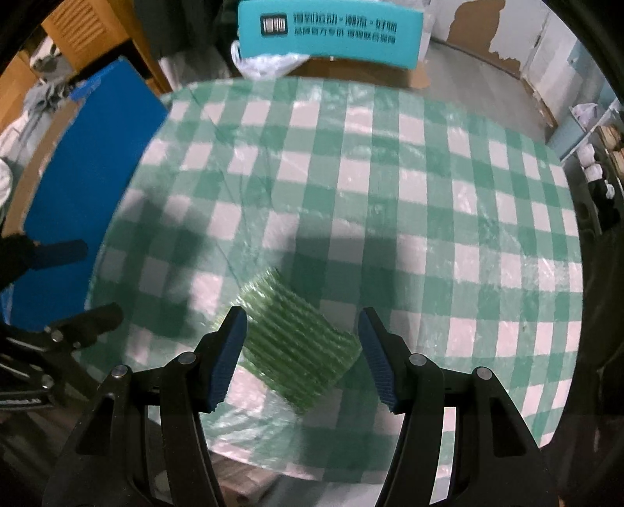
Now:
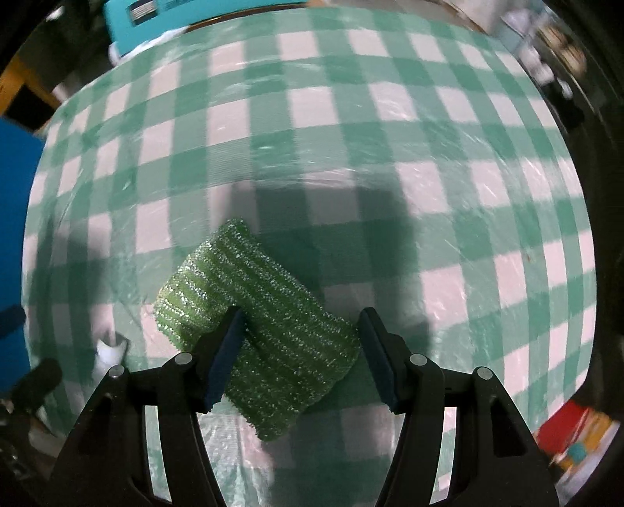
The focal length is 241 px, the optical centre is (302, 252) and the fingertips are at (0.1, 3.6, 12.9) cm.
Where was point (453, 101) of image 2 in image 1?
[504, 204]
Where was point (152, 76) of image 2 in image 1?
[292, 106]
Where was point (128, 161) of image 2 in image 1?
[266, 172]
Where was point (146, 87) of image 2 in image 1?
[286, 114]
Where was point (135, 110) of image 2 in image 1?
[275, 131]
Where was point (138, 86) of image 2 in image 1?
[278, 109]
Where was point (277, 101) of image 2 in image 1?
[391, 173]
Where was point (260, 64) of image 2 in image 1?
[383, 136]
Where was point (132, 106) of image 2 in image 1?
[272, 125]
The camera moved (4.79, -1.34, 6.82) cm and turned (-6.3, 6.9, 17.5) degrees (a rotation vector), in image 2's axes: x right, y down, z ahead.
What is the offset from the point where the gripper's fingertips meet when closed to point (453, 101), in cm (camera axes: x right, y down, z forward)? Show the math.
Same point in image 1: (504, 204)
Lens distortion: too large to triangulate
Depth by eye ≈ 13.5 cm
Right of the camera ≈ 12.0 cm
Down from the camera ≈ -12.0 cm
Offset = (right, down, depth) − fingertips = (12.0, -12.0, 13.5) − (0.1, 3.6, 12.9) = (11.9, -15.6, 0.6) cm
If I closed now, would that point be between the fingertips? no
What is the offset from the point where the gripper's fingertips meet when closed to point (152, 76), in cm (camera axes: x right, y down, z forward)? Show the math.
Same point in image 1: (292, 106)
Lens distortion: too large to triangulate
Depth by eye ≈ 14.6 cm
Right of the camera ≈ -14.0 cm
Down from the camera ≈ -16.4 cm
Offset = (right, down, depth) − fingertips = (-14.0, -16.4, 14.6) − (0.1, 3.6, 12.9) = (-14.1, -20.0, 1.7) cm
If I closed now, would that point be between the fingertips? no
